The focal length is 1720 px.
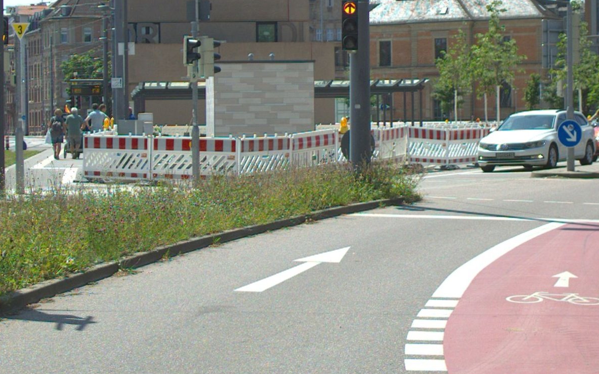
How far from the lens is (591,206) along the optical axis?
28.2 meters

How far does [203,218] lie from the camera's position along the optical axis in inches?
754

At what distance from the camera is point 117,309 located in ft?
44.4

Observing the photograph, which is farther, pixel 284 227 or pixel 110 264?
pixel 284 227

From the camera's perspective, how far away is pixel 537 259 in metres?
18.6

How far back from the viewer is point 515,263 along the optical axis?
58.8 ft

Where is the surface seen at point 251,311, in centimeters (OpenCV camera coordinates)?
(-38, 97, 1354)

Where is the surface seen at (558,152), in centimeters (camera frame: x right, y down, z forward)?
(619, -82, 4141)

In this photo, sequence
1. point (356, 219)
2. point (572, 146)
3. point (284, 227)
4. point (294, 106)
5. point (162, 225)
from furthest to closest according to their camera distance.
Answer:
point (294, 106) → point (572, 146) → point (356, 219) → point (284, 227) → point (162, 225)

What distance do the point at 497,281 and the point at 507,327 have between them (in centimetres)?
341

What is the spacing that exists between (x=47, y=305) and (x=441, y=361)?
379 centimetres

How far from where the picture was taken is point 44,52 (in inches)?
1332

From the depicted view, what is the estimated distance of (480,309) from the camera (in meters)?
13.9

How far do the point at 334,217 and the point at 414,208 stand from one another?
3.27 meters

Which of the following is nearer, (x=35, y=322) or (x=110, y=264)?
(x=35, y=322)

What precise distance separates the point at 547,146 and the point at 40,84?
13493 millimetres

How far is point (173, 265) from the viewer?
1728 centimetres

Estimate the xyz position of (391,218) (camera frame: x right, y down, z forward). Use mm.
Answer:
(1302, 446, 24488)

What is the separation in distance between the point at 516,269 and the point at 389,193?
9667 mm

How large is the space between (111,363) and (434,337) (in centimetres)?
260

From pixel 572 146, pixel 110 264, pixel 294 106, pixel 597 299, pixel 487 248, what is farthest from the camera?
pixel 294 106

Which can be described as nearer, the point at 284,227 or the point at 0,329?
the point at 0,329

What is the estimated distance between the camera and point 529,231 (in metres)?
22.5
